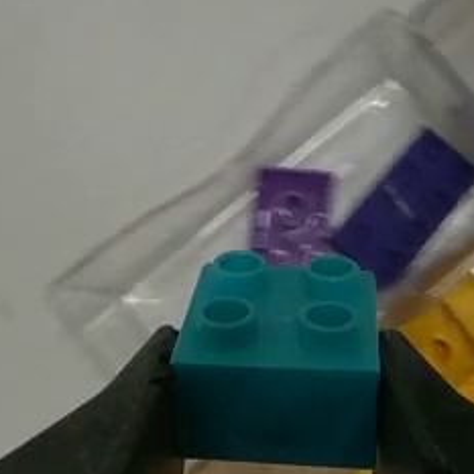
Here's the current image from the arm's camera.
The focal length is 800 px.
**Which way, closer to the camera or farther from it, must the teal lego at (279, 379) be carried to arrive at the containers at (137, 279)?**
farther

**From this view, does the teal lego at (279, 379) appear narrower than 45 millimeters? Reply YES or NO.**
YES

**Taking the containers at (137, 279) as the fixed target, in which direction, right or left, must the teal lego at (279, 379) travel within the frame?**
left

